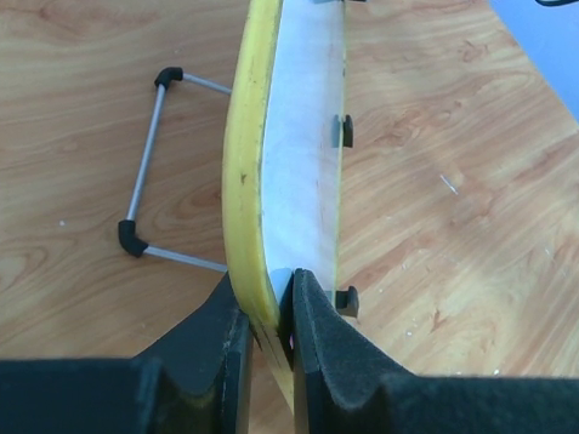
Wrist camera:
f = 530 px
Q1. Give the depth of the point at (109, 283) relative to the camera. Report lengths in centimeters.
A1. about 30.8 cm

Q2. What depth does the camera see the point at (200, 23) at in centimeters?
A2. about 44.5 cm

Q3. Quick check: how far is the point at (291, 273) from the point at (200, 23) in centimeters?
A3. about 37.2 cm

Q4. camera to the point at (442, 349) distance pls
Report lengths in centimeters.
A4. about 42.7 cm

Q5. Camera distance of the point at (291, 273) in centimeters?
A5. about 12.8 cm

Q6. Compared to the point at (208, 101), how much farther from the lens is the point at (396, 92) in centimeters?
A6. about 14.9 cm

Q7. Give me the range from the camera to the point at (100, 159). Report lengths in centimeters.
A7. about 33.9 cm

